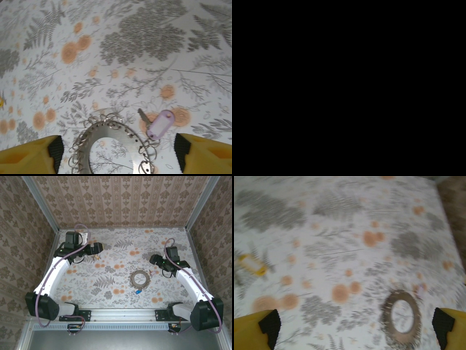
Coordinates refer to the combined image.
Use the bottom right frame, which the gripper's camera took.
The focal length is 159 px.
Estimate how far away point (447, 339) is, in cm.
8.1
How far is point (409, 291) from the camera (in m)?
0.469
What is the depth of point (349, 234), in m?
0.408
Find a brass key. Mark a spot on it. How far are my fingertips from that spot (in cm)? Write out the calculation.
Where the fingertips would meet: at (356, 316), depth ≈ 9.4 cm
Brass key: at (250, 265), depth ≈ 27.5 cm
Ahead = object depth - fingertip depth = 27.5 - 9.4 = 18.1 cm
Right of the fingertips ≈ -18.1 cm
Down from the fingertips ≈ -2.2 cm
Total distance = √(ahead² + right² + down²) = √(18.1² + (-18.1)² + (-2.2)²) = 25.7 cm
